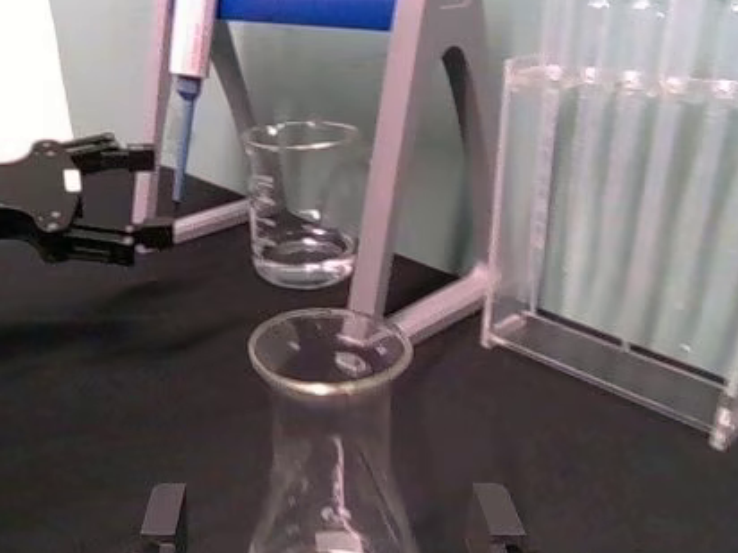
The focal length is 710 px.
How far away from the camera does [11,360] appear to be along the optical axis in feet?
1.485

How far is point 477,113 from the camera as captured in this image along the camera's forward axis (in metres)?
0.465

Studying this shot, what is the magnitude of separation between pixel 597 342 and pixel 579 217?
0.273ft

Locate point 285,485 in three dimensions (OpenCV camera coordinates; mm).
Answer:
(-24, 60, 201)

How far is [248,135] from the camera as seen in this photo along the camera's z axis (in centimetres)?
56.2

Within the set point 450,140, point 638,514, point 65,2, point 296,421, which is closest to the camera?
point 296,421

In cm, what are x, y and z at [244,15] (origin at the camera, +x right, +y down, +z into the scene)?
(-9.2, -19.3, 51.3)

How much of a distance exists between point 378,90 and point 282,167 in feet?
0.404

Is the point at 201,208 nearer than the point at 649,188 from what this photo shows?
No

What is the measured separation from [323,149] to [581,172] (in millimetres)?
177

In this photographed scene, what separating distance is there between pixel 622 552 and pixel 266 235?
337 millimetres

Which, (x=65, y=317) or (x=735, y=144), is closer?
(x=735, y=144)

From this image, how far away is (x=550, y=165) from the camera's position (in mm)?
443

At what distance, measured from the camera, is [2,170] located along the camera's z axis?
15.48 inches

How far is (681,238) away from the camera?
437 mm

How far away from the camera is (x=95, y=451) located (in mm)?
372

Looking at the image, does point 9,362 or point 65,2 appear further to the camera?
point 65,2

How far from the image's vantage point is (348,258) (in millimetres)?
564

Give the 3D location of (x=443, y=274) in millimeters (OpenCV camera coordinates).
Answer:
(60, -1, 590)

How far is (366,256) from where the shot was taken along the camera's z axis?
17.46 inches

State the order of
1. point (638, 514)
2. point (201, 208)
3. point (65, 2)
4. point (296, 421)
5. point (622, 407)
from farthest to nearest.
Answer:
point (65, 2)
point (201, 208)
point (622, 407)
point (638, 514)
point (296, 421)

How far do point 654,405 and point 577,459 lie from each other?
2.79 inches

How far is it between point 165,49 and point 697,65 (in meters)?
0.379
